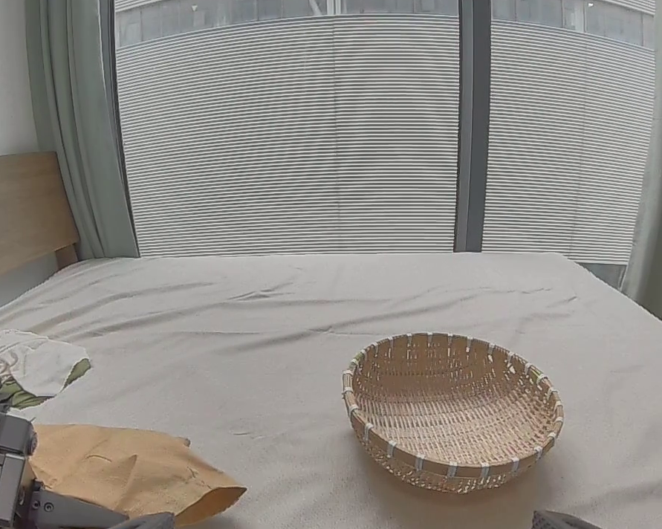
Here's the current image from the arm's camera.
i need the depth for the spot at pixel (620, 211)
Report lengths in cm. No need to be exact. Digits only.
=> 129
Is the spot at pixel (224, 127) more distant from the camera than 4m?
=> No
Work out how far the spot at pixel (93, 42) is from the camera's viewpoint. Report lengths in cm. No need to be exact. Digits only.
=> 126
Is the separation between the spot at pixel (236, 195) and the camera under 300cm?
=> Yes
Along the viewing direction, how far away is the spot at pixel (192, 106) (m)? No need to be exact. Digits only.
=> 1.45
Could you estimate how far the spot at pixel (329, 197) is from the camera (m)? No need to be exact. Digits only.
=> 1.51
